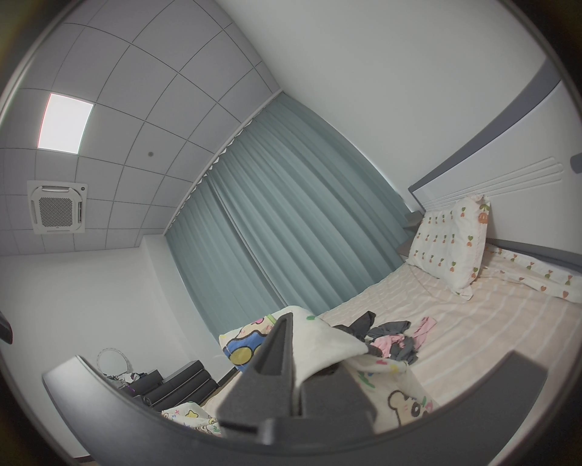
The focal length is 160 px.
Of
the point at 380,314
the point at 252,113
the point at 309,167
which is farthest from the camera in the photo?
the point at 252,113

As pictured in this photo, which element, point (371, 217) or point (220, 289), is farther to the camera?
point (220, 289)

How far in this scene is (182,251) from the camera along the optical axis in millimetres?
2432

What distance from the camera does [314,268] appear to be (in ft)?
5.353

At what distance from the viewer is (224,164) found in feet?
6.800

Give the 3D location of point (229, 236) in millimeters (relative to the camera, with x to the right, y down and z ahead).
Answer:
(-828, 52, 2022)

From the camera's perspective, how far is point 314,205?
5.329 ft

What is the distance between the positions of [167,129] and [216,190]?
1051 millimetres

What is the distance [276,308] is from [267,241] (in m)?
0.813

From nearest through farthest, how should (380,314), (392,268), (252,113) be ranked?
(380,314) < (392,268) < (252,113)

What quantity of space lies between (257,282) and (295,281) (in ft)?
1.634

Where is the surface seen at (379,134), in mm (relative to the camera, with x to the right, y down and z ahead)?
(607, -670, 878)

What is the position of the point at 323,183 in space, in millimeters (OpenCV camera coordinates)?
(347, -514, 1593)

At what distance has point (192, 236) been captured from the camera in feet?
7.603

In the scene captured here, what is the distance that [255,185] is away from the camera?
1.877m

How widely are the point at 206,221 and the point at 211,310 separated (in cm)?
140.4

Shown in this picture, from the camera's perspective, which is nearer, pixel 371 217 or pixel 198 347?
pixel 371 217

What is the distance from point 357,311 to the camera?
0.956 metres

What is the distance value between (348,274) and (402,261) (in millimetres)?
576

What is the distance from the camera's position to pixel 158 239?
8.140 ft

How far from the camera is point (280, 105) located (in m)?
1.755

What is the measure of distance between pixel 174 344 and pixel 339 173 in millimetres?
3476

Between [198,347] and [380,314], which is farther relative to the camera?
[198,347]
